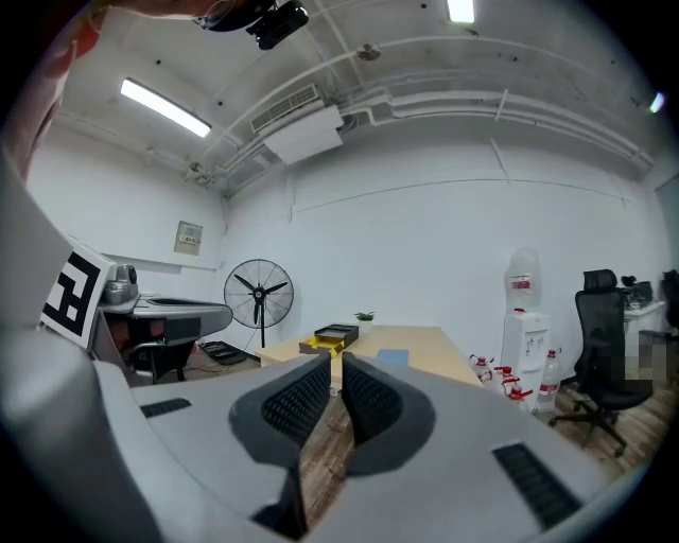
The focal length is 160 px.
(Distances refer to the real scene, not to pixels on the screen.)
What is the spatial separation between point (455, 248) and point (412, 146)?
1.28m

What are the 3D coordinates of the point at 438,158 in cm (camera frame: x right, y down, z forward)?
(107.8, -125.1, 133.8)

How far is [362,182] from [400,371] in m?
1.96

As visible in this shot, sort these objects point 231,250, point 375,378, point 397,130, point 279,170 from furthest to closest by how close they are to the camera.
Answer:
1. point 231,250
2. point 279,170
3. point 397,130
4. point 375,378

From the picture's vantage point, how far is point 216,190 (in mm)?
2532

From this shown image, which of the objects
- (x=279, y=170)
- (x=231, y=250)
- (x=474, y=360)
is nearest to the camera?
(x=474, y=360)

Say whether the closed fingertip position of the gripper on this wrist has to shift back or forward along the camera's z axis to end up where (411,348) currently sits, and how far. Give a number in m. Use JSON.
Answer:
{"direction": "forward", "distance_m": 0.679}

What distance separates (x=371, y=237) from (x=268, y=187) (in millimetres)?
2016

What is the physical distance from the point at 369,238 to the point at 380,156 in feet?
3.46

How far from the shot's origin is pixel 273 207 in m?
2.24

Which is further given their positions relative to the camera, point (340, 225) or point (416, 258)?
point (340, 225)

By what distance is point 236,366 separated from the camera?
71.40 inches

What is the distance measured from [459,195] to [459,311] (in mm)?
1085

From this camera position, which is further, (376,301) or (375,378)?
(376,301)

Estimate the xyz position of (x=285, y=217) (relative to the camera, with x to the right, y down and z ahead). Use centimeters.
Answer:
(-72.7, -78.4, 209.0)

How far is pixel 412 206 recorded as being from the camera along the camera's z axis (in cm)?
142.3

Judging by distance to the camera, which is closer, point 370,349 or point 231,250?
point 370,349

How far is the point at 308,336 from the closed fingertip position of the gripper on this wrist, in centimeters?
105.9

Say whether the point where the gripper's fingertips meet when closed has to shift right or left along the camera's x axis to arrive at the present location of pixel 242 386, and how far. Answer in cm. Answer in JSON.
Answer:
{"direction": "left", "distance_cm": 3.7}

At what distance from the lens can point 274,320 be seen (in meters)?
1.71

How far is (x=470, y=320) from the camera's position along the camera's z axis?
111.3cm

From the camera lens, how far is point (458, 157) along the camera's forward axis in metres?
1.24

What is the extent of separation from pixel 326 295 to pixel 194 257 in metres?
2.49

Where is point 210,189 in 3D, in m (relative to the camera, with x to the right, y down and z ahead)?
(-2.488, -1.662, 2.411)

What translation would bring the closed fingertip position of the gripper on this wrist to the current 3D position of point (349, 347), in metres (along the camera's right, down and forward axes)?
(0.070, 0.360, 0.756)

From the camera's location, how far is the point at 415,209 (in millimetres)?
1409

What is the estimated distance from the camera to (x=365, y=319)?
3.865 feet
